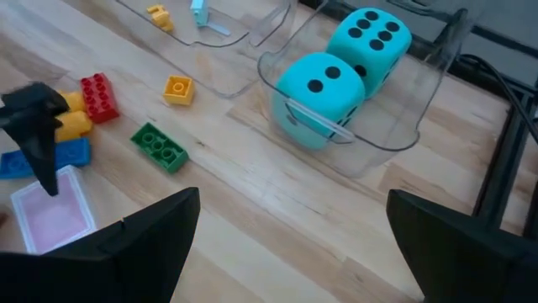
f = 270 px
Relative to the gripper's fingertips, the white-and-orange playing-card box seen at (55,218) is positioned 24.4 centimetres left, 11.4 centimetres down and 15.3 centimetres forward.
